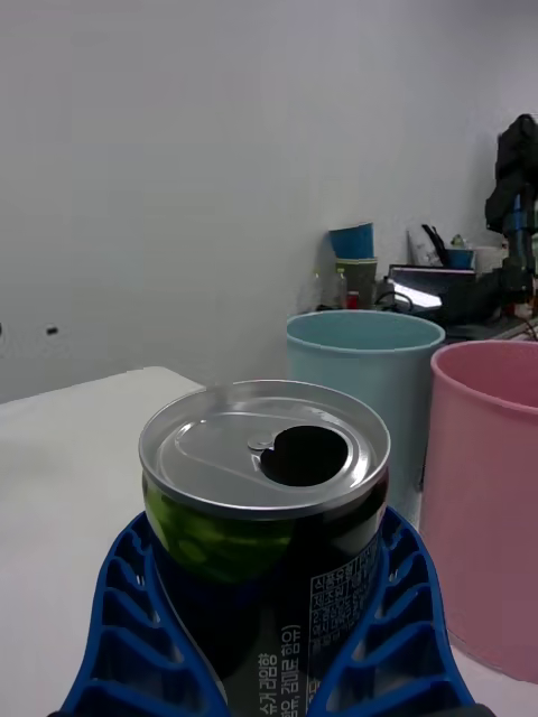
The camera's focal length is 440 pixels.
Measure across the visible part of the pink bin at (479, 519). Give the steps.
True size ≈ 25.7 cm
Edges: (479, 342), (479, 659)
Size in pixels = 659 − 342 = 317 px
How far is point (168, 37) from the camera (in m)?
1.348
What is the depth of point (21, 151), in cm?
117.3
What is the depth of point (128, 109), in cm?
132.1
